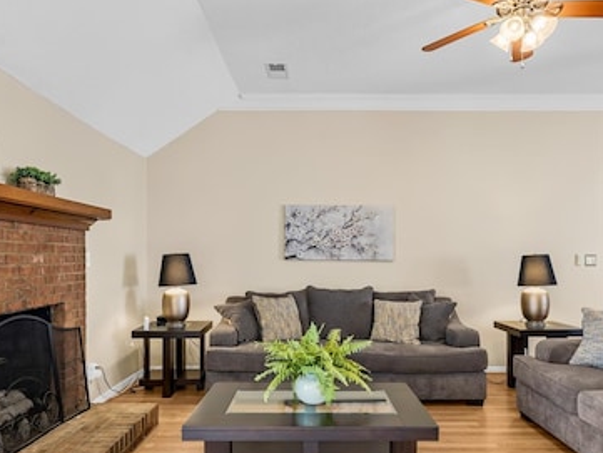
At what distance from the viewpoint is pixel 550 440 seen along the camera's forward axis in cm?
342

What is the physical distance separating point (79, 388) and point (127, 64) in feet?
7.14

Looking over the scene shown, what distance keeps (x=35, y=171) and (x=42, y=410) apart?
1.34m

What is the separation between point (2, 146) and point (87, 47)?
79cm

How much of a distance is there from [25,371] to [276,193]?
3.04m

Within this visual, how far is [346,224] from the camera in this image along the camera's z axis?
552 centimetres

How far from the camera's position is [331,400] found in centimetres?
275

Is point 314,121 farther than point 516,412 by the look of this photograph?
Yes

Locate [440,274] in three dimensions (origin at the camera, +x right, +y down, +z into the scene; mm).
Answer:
(1357, 479, 5481)

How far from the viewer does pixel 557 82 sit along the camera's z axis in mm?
5048

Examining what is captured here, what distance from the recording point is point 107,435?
310 cm

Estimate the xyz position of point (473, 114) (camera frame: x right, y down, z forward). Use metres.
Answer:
(1.68, -1.08, 5.58)

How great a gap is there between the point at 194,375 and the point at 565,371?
3.30 metres

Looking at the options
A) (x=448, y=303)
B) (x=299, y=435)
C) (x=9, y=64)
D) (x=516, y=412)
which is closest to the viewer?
(x=299, y=435)

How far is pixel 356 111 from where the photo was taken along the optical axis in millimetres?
5615

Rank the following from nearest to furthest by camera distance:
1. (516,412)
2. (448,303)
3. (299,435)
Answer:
(299,435), (516,412), (448,303)

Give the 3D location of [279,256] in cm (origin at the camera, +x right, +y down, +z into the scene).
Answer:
(-21, 30, 555)

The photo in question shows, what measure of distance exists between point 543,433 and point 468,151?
9.45 ft

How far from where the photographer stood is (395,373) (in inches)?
172

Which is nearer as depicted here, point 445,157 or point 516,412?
point 516,412

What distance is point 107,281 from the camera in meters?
4.62

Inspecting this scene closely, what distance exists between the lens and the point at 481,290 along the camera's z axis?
5.45m

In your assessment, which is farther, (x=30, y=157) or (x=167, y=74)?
(x=167, y=74)
